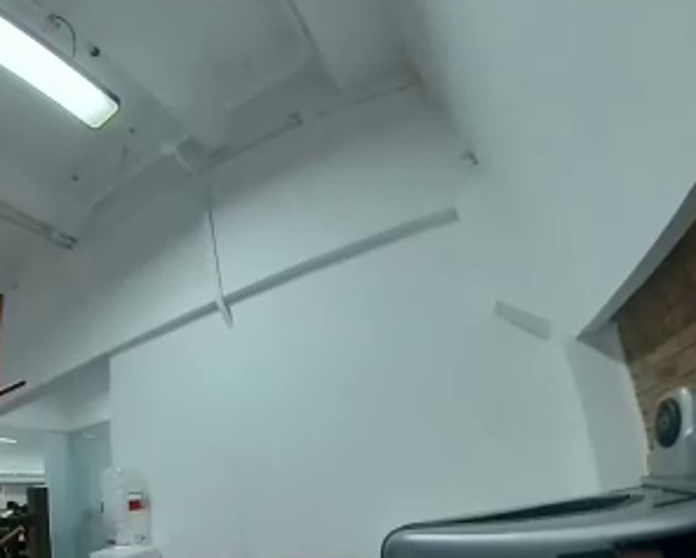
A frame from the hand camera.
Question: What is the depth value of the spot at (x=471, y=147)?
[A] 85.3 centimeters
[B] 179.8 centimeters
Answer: B

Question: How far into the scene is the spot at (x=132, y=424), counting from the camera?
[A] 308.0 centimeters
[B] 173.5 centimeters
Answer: B

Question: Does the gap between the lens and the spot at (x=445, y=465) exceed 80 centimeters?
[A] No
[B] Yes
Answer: B

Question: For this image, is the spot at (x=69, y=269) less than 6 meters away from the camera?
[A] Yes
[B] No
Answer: A

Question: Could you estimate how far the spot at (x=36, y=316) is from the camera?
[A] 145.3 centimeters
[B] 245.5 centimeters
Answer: B

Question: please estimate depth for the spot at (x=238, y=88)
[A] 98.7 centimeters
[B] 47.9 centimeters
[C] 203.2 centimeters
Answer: C

